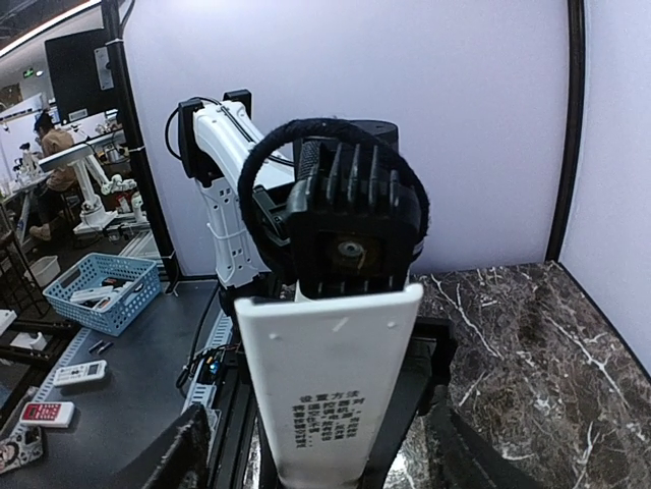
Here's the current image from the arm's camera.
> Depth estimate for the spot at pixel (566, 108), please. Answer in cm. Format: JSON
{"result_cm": 63.3}
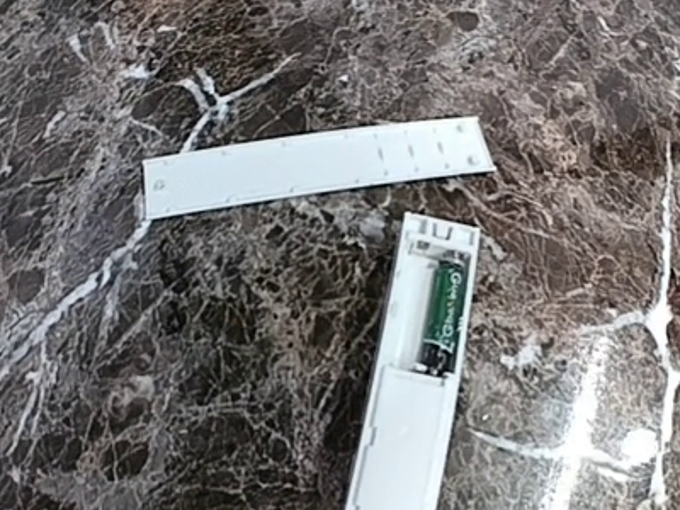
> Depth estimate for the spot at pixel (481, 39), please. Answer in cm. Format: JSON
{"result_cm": 28.2}
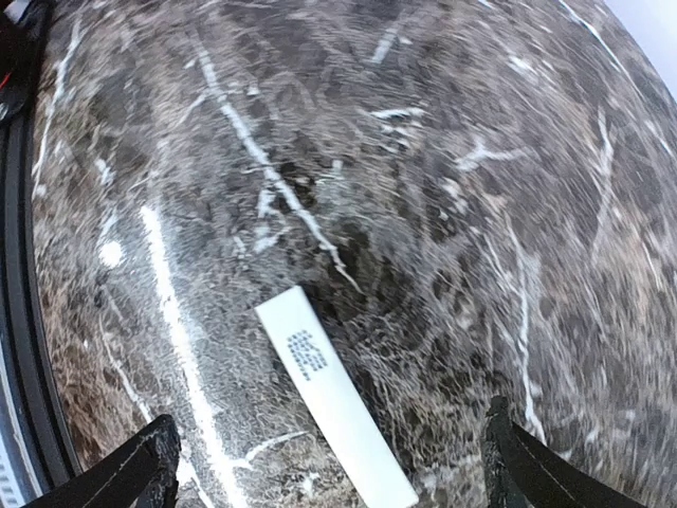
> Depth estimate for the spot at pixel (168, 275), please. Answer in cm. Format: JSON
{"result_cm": 23.0}
